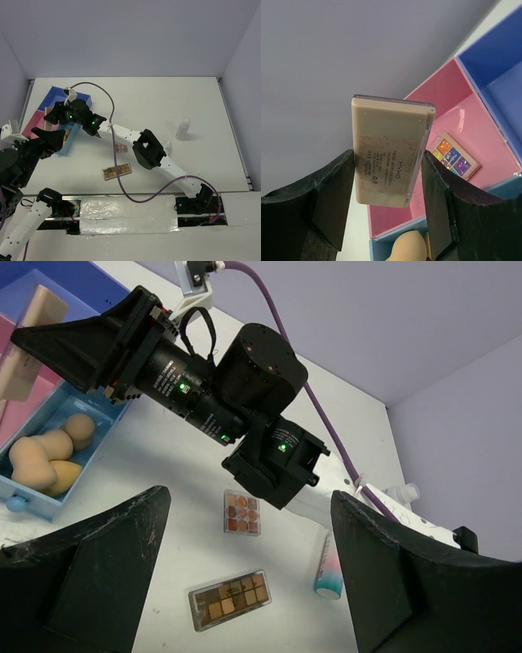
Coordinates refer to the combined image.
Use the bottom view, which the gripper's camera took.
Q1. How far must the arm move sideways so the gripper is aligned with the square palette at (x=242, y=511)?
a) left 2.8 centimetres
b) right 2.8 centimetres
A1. a)

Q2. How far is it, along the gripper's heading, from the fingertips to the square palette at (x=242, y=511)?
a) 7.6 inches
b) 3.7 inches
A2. a)

